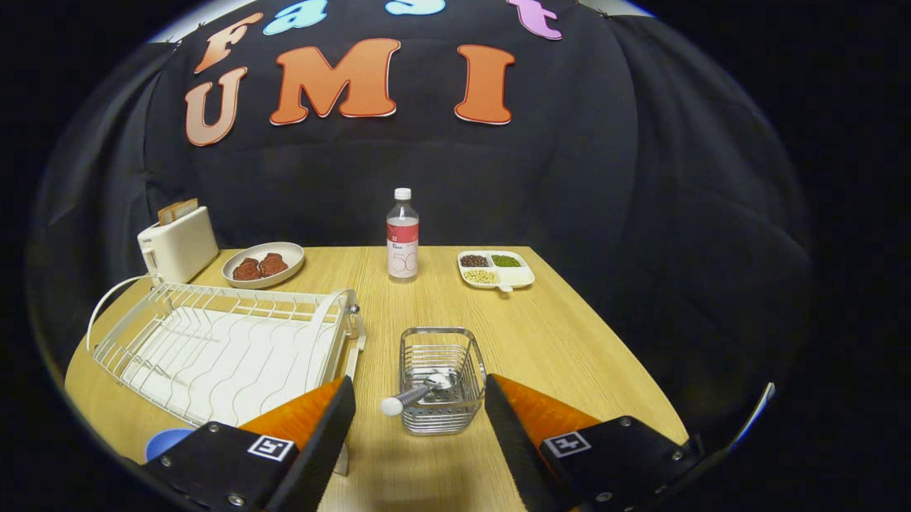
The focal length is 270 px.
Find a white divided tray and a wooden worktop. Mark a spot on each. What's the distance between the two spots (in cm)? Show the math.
White divided tray: at (496, 270), depth ~ 52.4 cm
Wooden worktop: at (566, 335), depth ~ 35.6 cm
Difference across the image ~ 13.4 cm
Depth difference = 52.4 - 35.6 = 16.8 cm
Distance = sqrt(difference across the image**2 + depth difference**2) = sqrt(13.4**2 + 16.8**2) = 21.5 cm
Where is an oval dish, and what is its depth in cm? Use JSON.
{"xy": [263, 263], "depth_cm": 53.4}
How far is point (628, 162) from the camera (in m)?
0.537
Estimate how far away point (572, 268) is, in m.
0.753
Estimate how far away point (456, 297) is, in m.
0.472
